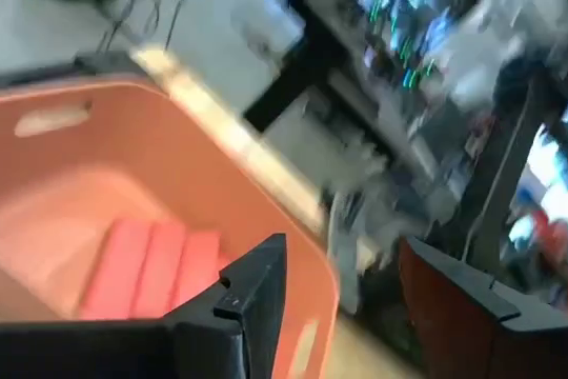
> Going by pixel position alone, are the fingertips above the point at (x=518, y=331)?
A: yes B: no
A
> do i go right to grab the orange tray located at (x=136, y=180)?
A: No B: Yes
A
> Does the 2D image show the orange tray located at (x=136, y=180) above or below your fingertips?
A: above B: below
A
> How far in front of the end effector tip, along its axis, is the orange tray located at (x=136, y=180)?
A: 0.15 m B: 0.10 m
A
